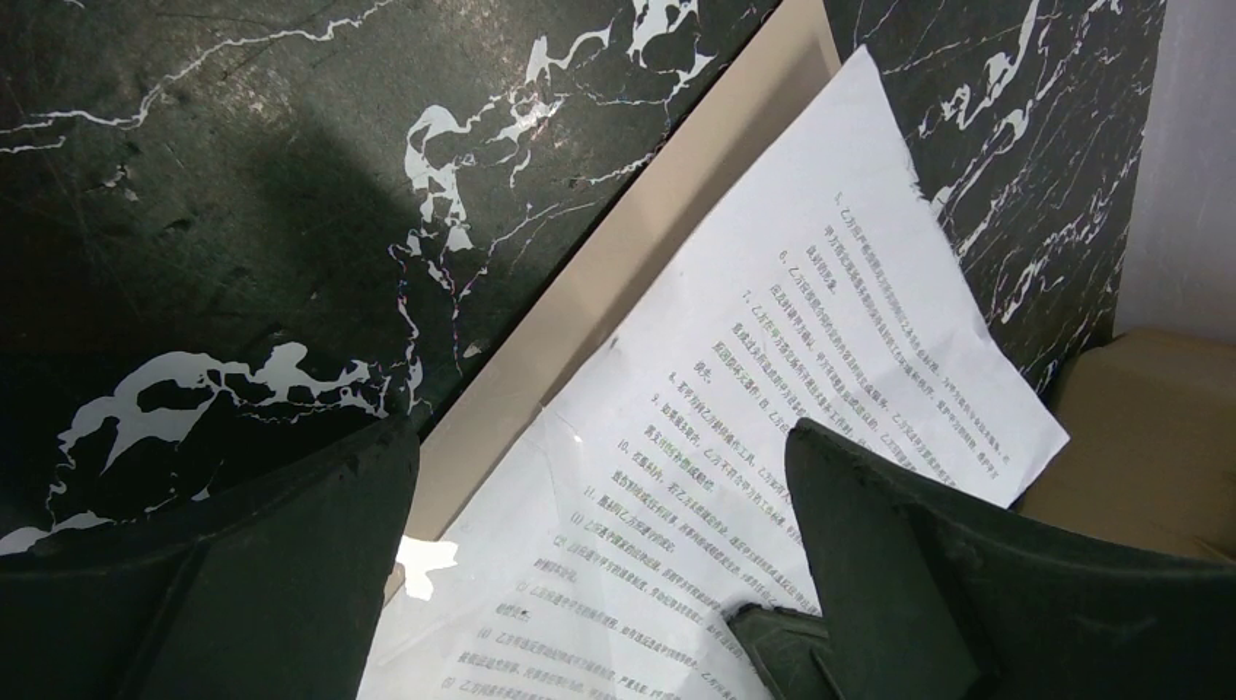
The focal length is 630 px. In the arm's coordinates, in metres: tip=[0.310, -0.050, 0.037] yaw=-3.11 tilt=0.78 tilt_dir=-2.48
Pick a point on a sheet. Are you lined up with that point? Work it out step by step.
Sheet: pixel (760, 366)
Spot straight below the gripper: (534, 387)
Error right in the picture ~ 0.091 m
Error up in the picture ~ -0.021 m, after correcting for the viewing angle (in raw pixels, the point is above the landing spot)
Picture right, in the arm's axes = (cos(yaw), sin(yaw)) = (cos(-3.11), sin(-3.11)) = (-1.000, -0.032)
Picture up, in the arm's axes = (-sin(yaw), cos(yaw)) = (0.032, -1.000)
Move = error right * picture right + error up * picture up = 0.091 * (-1.000, -0.032) + (-0.021) * (0.032, -1.000) = (-0.092, 0.018) m
New position = tip + move = (0.310, -0.050) + (-0.092, 0.018) = (0.218, -0.032) m
Length of the move = sqrt((-0.092)**2 + 0.018**2) = 0.094 m
Lined up (within 0.02 m)? 0.094 >= 0.02, so no
